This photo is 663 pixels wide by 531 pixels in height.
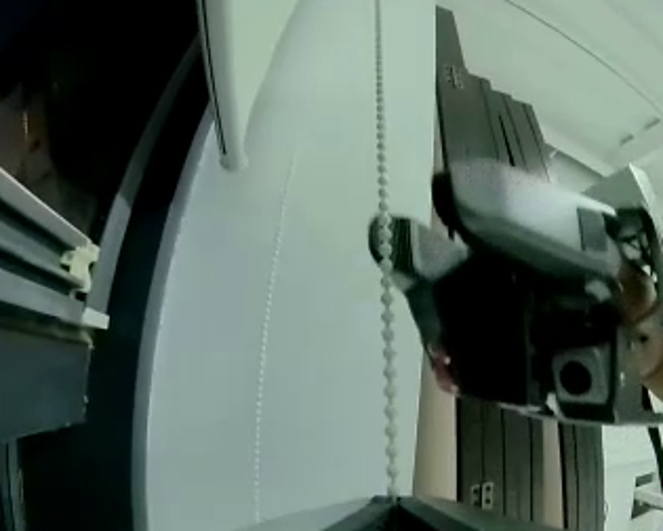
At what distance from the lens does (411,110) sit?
382 mm

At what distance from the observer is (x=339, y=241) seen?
30.8 centimetres

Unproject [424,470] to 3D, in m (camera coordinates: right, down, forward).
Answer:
(0.096, 0.218, 0.281)

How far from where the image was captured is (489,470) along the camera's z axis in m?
0.31

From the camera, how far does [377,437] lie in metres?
0.25

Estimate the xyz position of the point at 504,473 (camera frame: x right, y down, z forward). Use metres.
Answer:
(0.233, 0.277, 0.328)

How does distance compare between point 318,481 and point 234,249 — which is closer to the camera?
point 318,481

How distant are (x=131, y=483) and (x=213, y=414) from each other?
8.7cm

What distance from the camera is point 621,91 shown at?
1.45 m

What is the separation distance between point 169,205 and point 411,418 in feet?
0.94

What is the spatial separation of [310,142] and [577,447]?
2.187 feet

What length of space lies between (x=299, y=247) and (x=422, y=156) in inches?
7.07

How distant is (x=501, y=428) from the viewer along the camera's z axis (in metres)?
0.35

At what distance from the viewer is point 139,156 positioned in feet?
0.82

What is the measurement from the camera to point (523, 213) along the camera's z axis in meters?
0.10

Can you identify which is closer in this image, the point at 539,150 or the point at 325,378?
the point at 325,378

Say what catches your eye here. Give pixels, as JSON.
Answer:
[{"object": "bead chain", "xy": [386, 340]}]

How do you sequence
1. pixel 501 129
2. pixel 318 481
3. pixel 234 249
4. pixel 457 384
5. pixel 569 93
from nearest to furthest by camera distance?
pixel 457 384 → pixel 318 481 → pixel 234 249 → pixel 501 129 → pixel 569 93
